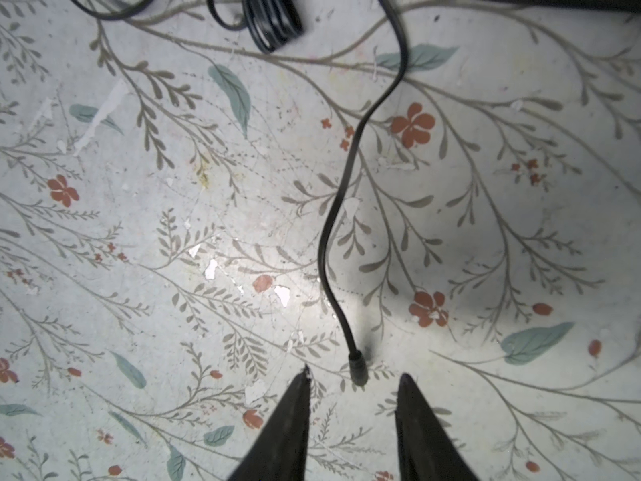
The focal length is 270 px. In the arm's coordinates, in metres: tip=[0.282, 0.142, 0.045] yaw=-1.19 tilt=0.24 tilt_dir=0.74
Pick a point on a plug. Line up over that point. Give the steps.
Plug: pixel (357, 369)
Going straight down, the gripper lands at: (356, 332)
Offset right in the image: about 0.001 m
Offset up in the image: about -0.017 m
Image right, in the arm's axes = (cos(yaw), sin(yaw)) = (cos(-1.19), sin(-1.19)) = (0.372, -0.928)
Image up, in the arm's axes = (-sin(yaw), cos(yaw)) = (0.928, 0.372)
Move = offset right * image right + offset up * image up = 0.001 * (0.372, -0.928) + (-0.017) * (0.928, 0.372) = (-0.015, -0.007) m
New position = tip + move = (0.282, 0.142) + (-0.015, -0.007) = (0.267, 0.135) m
Length of the move = sqrt((-0.015)^2 + (-0.007)^2) = 0.017 m
Lined up before moving (within 0.02 m)? 0.017 < 0.02, so yes
